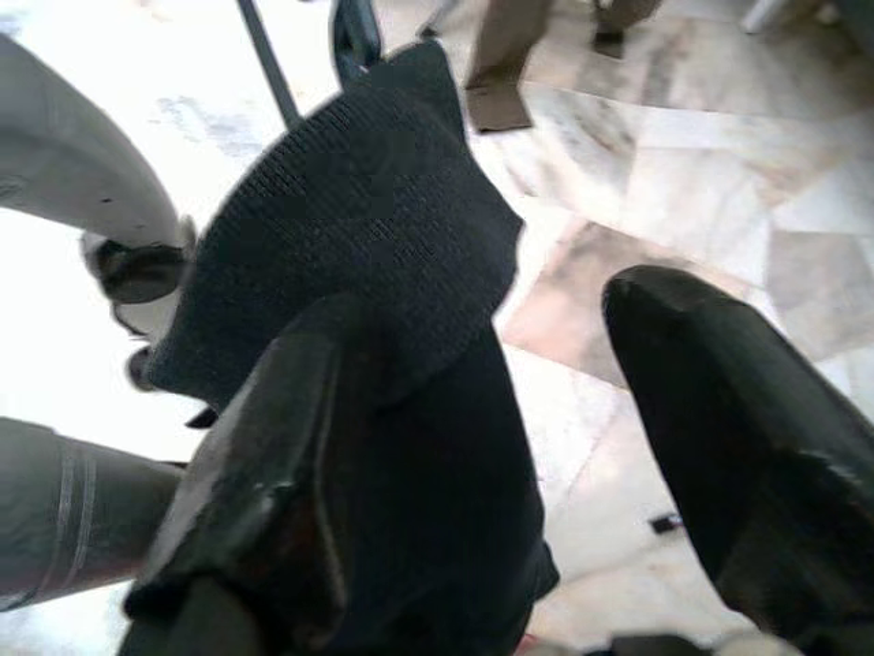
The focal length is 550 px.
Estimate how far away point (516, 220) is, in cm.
11.7
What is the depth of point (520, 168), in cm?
102.8
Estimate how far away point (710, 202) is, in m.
1.036
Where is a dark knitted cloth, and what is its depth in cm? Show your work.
Location: (372, 204)
Opposite edges: (180, 393), (476, 166)
Size in pixels = √((476 − 180)² + (393 − 166)²) = 373 px
Physical size ≈ 7.3 cm
Distance from the camera = focal length × physical size ÷ size in pixels = 550 × 7.3 ÷ 373 = 10.8 cm
